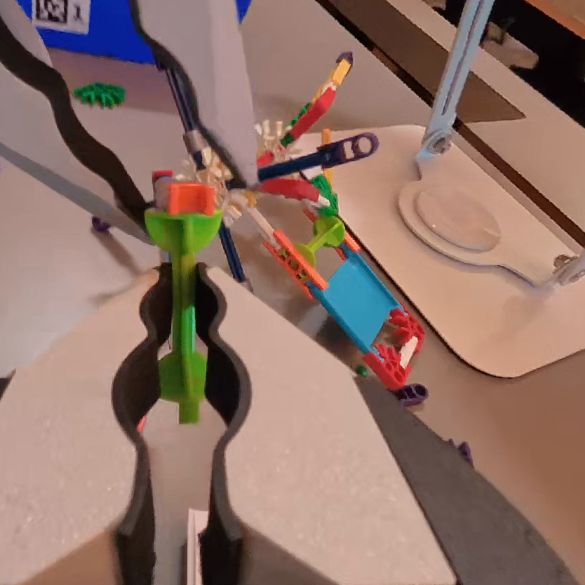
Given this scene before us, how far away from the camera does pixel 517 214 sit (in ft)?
1.55

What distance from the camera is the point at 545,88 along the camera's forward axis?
2.11 meters

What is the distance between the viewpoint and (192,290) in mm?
132

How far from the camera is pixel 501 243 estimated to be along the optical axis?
43.4 centimetres

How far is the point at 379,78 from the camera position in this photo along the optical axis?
0.57 meters

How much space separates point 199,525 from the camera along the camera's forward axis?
20.9 centimetres

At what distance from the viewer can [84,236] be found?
0.30 meters
